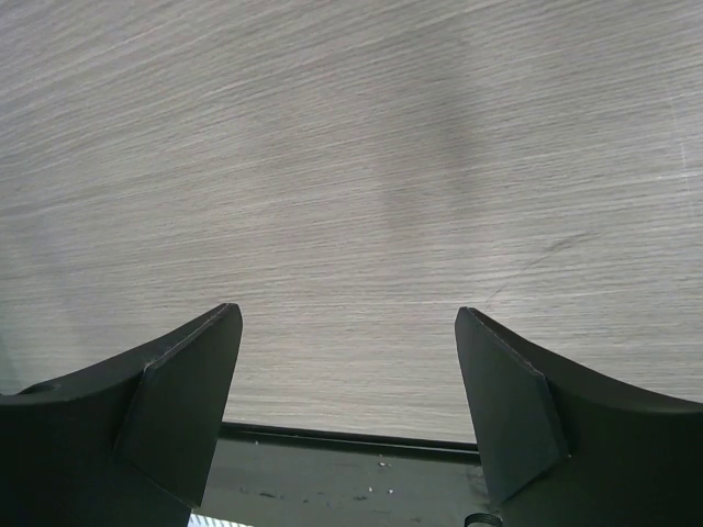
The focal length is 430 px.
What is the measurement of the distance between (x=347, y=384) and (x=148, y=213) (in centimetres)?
21.6

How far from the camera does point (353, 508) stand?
38.1 cm

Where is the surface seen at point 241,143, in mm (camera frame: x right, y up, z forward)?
(-80, 85, 306)

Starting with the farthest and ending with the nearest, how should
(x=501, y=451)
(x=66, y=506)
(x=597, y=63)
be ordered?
(x=597, y=63)
(x=501, y=451)
(x=66, y=506)

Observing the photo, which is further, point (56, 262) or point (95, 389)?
point (56, 262)

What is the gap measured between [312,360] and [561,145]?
233 millimetres

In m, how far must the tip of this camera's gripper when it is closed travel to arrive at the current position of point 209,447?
0.059

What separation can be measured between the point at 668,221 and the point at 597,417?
218mm

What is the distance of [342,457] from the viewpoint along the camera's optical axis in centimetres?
36.7

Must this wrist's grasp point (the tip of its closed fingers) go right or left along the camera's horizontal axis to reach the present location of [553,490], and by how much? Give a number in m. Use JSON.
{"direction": "right", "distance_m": 0.040}

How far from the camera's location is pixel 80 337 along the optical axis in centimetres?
44.5

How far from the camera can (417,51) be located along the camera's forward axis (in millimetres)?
246

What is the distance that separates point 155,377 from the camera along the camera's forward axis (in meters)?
0.086

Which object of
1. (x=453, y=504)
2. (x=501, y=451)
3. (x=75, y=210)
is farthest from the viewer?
(x=75, y=210)

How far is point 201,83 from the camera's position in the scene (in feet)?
0.990

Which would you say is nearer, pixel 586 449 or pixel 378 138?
pixel 586 449

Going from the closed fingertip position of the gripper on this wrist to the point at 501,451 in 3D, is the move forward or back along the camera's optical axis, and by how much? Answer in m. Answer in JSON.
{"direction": "back", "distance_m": 0.045}

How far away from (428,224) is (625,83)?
0.127 meters

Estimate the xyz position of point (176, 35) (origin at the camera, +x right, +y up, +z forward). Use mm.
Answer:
(-123, 158, 297)

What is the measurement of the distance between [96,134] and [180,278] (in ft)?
0.446

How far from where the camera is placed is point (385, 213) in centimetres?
28.5

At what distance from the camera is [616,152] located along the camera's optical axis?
0.228 meters

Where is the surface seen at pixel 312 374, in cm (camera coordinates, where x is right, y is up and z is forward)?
(-3.3, -9.1, 35.0)

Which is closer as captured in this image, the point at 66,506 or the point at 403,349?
the point at 66,506

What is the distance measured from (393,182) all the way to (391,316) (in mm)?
95

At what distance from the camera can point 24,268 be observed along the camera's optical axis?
0.441 metres

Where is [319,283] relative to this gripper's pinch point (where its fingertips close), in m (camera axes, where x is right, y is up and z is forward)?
(-0.023, 0.003, 0.171)
